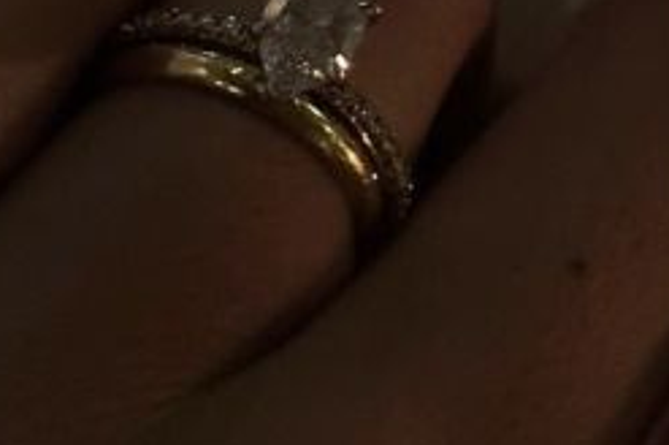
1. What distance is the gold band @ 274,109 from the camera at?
21.2 centimeters
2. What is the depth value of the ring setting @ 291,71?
21.3 centimeters
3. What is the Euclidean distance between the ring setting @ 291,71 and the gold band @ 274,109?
0.3 centimeters
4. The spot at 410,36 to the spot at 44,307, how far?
3.0 centimeters
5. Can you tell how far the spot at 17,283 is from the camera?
20.4 centimeters
